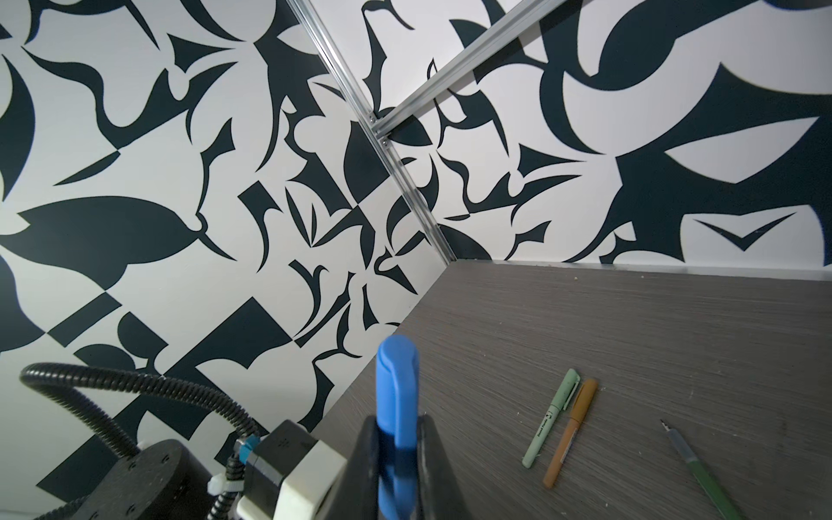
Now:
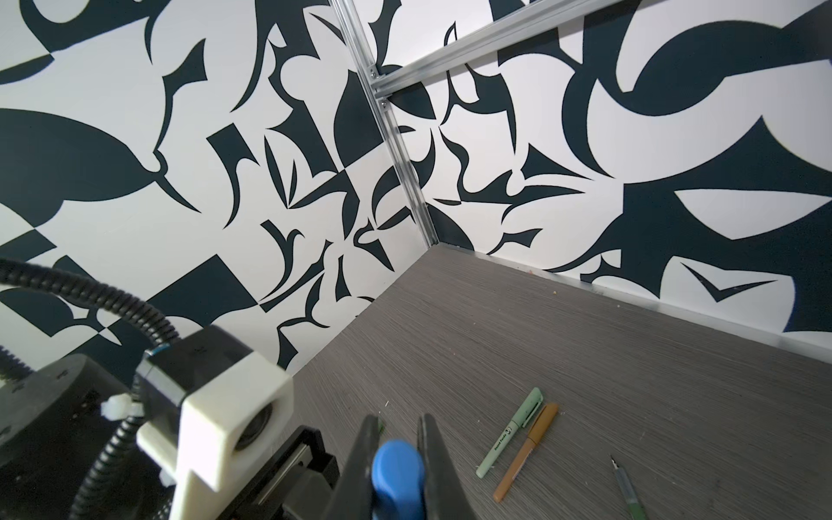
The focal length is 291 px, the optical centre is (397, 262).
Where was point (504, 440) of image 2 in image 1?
[546, 425]
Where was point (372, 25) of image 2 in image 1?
[365, 80]
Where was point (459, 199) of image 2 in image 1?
[467, 212]
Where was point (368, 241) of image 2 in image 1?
[388, 267]
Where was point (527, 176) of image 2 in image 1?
[524, 173]
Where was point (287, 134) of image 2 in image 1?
[305, 183]
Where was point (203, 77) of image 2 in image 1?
[232, 147]
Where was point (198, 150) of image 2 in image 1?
[231, 207]
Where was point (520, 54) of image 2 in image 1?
[493, 69]
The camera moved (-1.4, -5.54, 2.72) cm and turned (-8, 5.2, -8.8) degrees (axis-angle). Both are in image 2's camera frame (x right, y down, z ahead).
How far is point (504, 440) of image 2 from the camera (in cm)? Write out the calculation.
Same point in image 1: (546, 425)
Lens distortion: small, but non-square pixels can throw off triangulation
Depth: about 38.6 cm
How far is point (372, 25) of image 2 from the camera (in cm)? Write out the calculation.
Same point in image 1: (365, 80)
Lens distortion: small, but non-square pixels can throw off triangulation
Depth: about 59.7 cm
